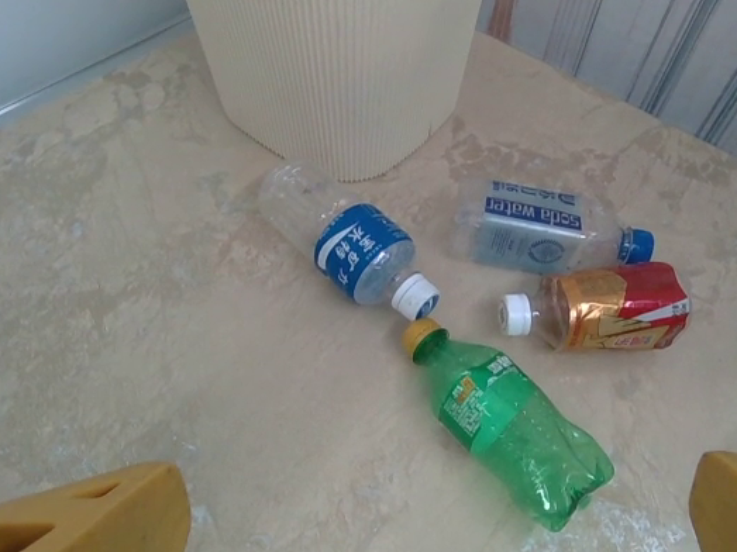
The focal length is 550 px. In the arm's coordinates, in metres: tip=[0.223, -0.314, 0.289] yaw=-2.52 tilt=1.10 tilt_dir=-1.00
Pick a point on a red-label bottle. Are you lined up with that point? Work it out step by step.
Red-label bottle: pixel (619, 307)
Going straight down, the gripper lands: below the image
Error right in the image ≈ 0.150 m
Error up in the image ≈ 0.188 m
Image right, in the arm's axes = (cos(yaw), sin(yaw)) = (cos(-2.52), sin(-2.52)) = (-0.813, -0.582)
Image up, in the arm's axes = (-sin(yaw), cos(yaw)) = (0.582, -0.813)
Move = error right * image right + error up * image up = 0.150 * (-0.813, -0.582) + 0.188 * (0.582, -0.813) = (-0.013, -0.240) m
Target = tip + move = (0.223, -0.314) + (-0.013, -0.240) = (0.210, -0.554) m
Distance to move = sqrt((-0.013)^2 + (-0.240)^2) = 0.240 m
Lined up (within 0.02 m)? 0.240 >= 0.02, so no
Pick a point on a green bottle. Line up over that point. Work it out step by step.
Green bottle: pixel (513, 427)
Going straight down, the gripper lands: below the image
Error right in the image ≈ 0.069 m
Error up in the image ≈ 0.098 m
Image right, in the arm's axes = (cos(yaw), sin(yaw)) = (cos(-2.52), sin(-2.52)) = (-0.813, -0.582)
Image up, in the arm's axes = (-sin(yaw), cos(yaw)) = (0.582, -0.813)
Move = error right * image right + error up * image up = 0.069 * (-0.813, -0.582) + 0.098 * (0.582, -0.813) = (0.001, -0.120) m
Target = tip + move = (0.223, -0.314) + (0.001, -0.120) = (0.224, -0.434) m
Distance to move = sqrt(0.001^2 + (-0.120)^2) = 0.120 m
Lined up to begin with (within 0.02 m)? 0.120 >= 0.02, so no
